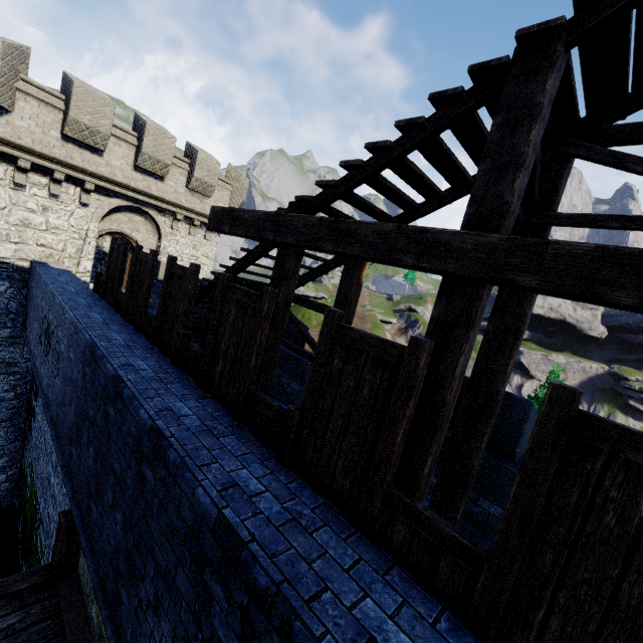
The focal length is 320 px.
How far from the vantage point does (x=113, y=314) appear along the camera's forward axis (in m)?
7.39

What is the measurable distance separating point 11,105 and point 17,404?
10.8 meters

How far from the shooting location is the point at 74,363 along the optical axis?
6.10 m

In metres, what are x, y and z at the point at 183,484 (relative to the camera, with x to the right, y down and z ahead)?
(-1.25, 1.47, 2.90)

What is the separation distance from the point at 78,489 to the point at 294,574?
4.91m

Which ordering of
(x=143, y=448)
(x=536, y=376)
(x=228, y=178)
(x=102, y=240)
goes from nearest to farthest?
(x=143, y=448), (x=228, y=178), (x=102, y=240), (x=536, y=376)

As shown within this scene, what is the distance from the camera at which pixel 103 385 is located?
15.6ft

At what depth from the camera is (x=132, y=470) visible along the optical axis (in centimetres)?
374

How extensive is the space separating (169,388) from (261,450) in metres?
1.78

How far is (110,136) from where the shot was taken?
1252 cm

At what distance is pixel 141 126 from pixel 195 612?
54.7 ft

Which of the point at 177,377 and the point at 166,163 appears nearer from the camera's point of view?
the point at 177,377

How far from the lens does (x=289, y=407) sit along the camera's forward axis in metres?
3.33

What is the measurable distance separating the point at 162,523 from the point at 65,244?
47.0 feet

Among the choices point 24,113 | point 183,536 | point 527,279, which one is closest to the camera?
point 527,279

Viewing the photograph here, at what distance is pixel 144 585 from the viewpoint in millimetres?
3271

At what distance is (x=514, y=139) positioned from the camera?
8.82 ft

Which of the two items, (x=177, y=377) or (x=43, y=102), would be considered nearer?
(x=177, y=377)

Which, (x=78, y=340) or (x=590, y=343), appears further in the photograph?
(x=590, y=343)

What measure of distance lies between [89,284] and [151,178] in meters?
5.88

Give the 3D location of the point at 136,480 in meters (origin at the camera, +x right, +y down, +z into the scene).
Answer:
(-2.10, 1.80, 3.64)

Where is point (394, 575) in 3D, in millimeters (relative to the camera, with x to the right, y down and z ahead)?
(535, 1865, 2363)

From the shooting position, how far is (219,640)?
2.35 m
